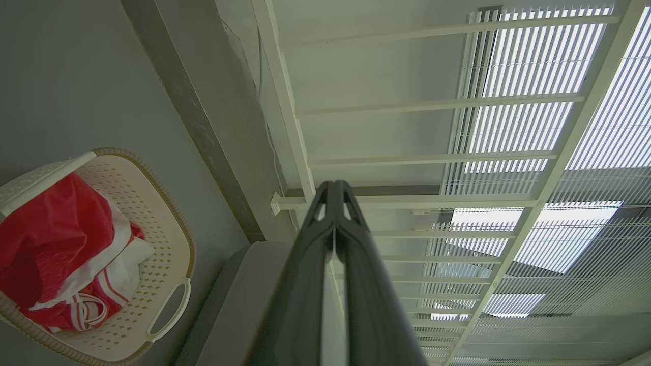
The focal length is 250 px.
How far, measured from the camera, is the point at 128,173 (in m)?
0.390

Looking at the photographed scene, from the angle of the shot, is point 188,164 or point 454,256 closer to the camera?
point 188,164

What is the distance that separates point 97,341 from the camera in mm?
359

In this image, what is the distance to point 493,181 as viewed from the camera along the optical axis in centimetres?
92.3

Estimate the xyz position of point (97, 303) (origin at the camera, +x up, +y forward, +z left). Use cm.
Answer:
(-21.2, 39.0, 37.5)

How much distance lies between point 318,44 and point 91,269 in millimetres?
646

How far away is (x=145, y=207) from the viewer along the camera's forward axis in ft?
1.456

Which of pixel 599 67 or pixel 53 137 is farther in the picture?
pixel 599 67

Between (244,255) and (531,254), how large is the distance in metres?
1.387

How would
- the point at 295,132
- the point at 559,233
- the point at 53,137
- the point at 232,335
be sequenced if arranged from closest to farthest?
1. the point at 53,137
2. the point at 232,335
3. the point at 295,132
4. the point at 559,233

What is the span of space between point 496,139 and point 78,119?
3.448ft

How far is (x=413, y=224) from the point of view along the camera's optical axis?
3.810ft

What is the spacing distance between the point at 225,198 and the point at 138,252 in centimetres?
37.3

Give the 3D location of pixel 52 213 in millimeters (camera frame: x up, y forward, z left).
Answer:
(-50, 306, 356)

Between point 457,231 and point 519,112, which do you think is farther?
point 457,231

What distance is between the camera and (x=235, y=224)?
88.8cm

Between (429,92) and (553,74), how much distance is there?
0.353 metres

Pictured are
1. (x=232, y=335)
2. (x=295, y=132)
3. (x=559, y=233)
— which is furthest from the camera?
(x=559, y=233)

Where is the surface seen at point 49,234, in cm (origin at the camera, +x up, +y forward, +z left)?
(-7.6, 30.2, 35.7)

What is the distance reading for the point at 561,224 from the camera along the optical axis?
3.542ft

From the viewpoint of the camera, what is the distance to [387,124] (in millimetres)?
1013

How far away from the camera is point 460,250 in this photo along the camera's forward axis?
3.792 feet

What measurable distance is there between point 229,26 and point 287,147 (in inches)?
19.00
